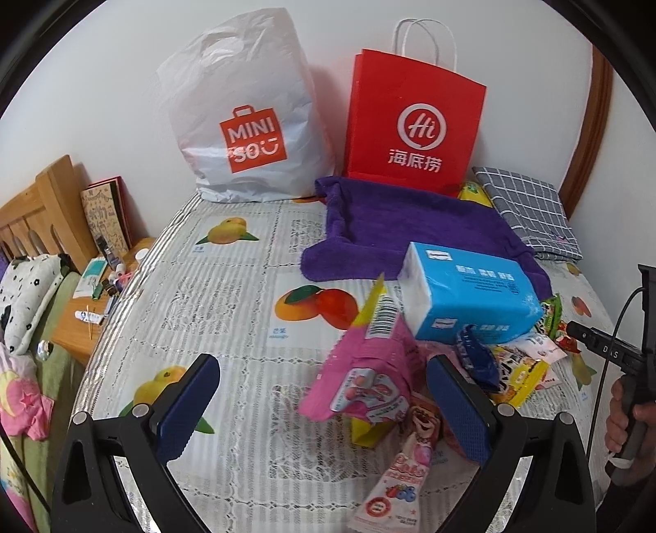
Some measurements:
**Question:** please estimate depth for the slim pink bear-print sachet at x=406, y=463
**Answer:** 4.7in

**Question:** How far does the camera sit from the counter at x=230, y=287?
**Answer:** 10.1in

**Question:** When you look at this picture and think about how far things are from the camera, which would you say is nearer, the white plastic shopping bag at x=246, y=119 or point x=389, y=174?
**Answer:** the white plastic shopping bag at x=246, y=119

**Question:** I wonder if point x=309, y=443 is further away from the camera than the pink foil snack pouch at x=361, y=377.
**Answer:** yes

**Question:** How far does point x=471, y=120 lie from the point of view of this shot?
**Answer:** 12.1in

**Question:** Where along the depth axis is point x=400, y=223, counting from the camera?
**Answer:** 14.9in

**Question:** How far is point x=199, y=479 from me, looking through this camera?
**Answer:** 4.8in

**Question:** Would you say point x=239, y=172 lies more than 23in from where the camera is?
**Answer:** no

